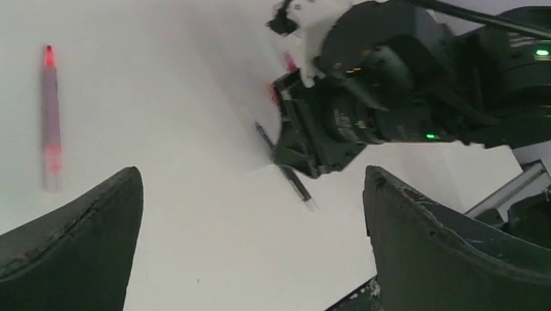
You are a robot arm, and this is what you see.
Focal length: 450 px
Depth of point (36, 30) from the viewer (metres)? 0.398m.
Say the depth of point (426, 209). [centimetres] 10.5cm.
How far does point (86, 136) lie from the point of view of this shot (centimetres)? 39.1cm.
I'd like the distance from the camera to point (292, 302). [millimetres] 447mm.
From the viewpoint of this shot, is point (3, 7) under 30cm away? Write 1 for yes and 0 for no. 0
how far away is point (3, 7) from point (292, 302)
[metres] 0.390m.
